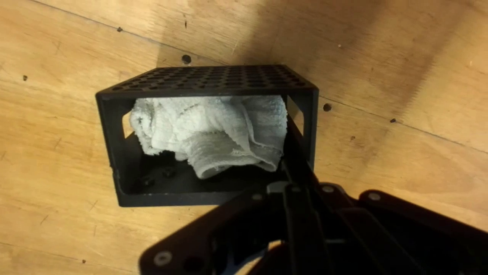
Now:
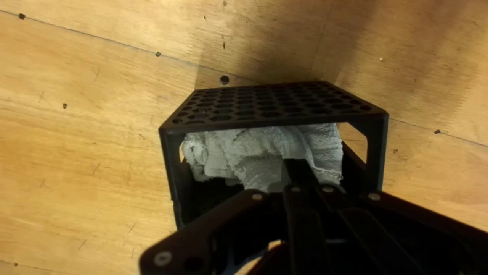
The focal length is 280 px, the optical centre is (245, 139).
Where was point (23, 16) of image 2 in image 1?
out of view
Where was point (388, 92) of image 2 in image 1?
[346, 79]
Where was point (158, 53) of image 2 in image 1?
[119, 29]
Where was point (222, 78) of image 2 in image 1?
[183, 57]
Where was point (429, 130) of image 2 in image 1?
[385, 119]
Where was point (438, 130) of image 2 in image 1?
[394, 119]
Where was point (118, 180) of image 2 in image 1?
[80, 155]
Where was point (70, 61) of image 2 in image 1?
[30, 32]
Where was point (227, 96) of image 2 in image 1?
[182, 72]
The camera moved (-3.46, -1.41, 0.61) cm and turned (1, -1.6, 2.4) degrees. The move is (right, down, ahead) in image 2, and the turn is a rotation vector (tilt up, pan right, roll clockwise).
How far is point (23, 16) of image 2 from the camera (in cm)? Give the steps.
Same point in image 1: out of view, so can't triangulate
Estimated depth ≈ 26.2 cm
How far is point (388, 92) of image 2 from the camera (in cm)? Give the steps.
Same point in image 1: (346, 79)
Lens distortion: small
Without the rotation = (346, 79) rotated by (-1, 1.6, -2.4) degrees = (352, 79)
Parallax in x = 352 - 388 = -36 px
Pixels from centre = 352 - 245 = 107 px
Depth = (focal length · move right - pixels from centre · move ahead) / parallax = (280 · (-3.46) - 107 · 0.61) / (-36) = (-968.8 - 65.27) / (-36) = -1034.07 / (-36) = 28.7 cm
